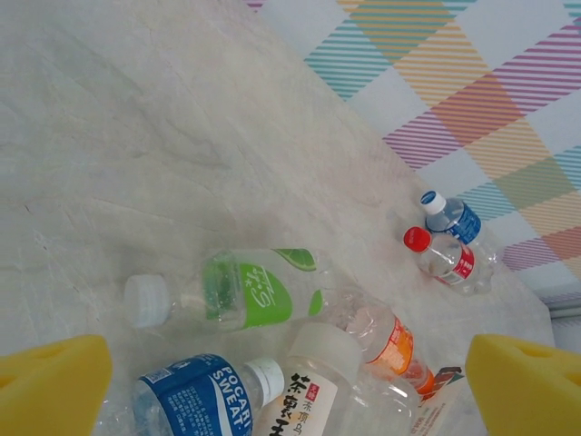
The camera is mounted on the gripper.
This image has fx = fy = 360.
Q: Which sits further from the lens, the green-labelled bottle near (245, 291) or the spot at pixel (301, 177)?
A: the spot at pixel (301, 177)
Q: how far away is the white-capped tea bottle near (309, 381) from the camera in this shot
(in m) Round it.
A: 0.26 meters
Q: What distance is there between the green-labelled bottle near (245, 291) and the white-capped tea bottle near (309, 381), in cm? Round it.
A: 8 centimeters
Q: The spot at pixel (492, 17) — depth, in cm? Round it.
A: 41 centimeters
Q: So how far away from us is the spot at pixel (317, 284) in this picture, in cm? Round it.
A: 28 centimeters
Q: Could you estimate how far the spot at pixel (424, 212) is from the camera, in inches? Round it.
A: 22 inches
